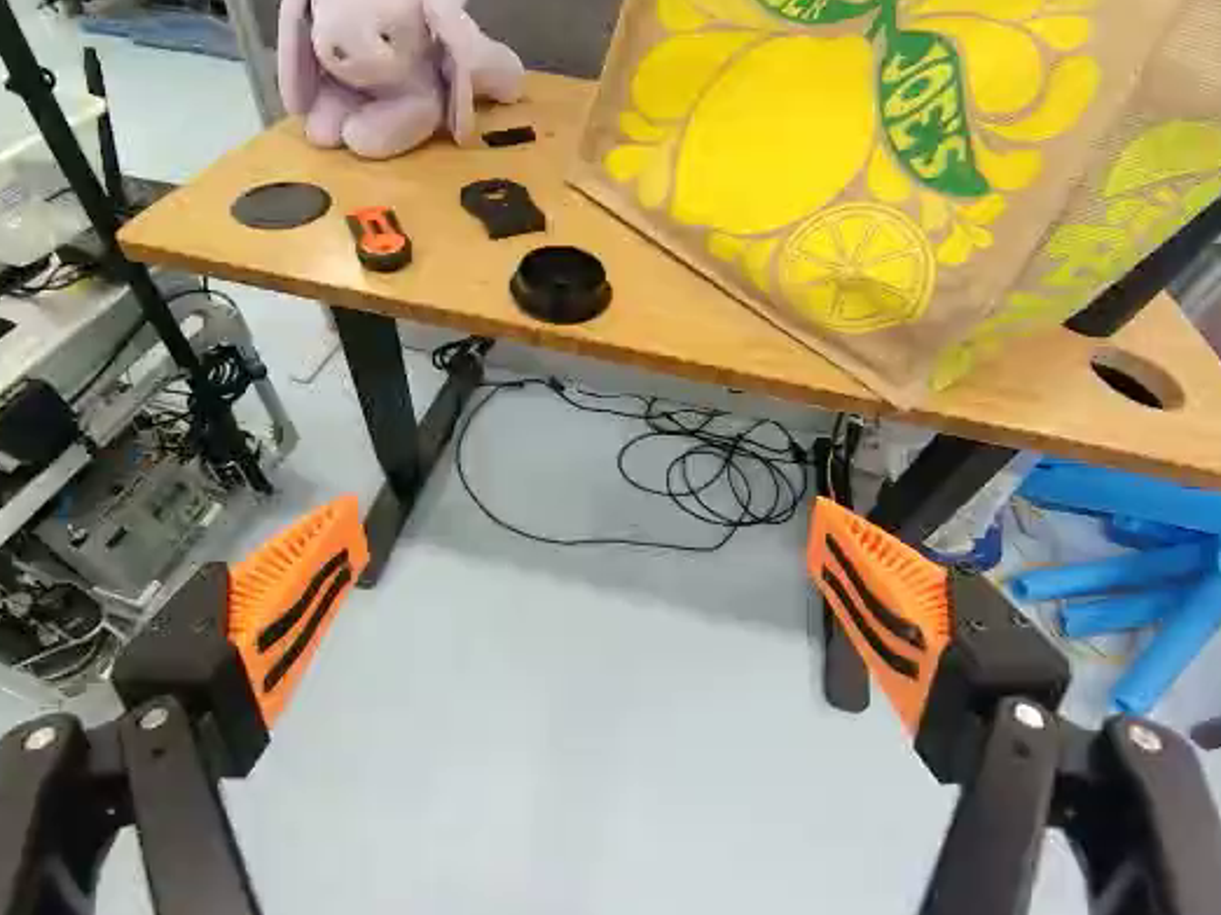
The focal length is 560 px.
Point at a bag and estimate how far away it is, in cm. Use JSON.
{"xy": [908, 106], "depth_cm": 40.2}
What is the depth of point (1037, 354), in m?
0.502
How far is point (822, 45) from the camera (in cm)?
44.0
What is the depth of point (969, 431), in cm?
44.5
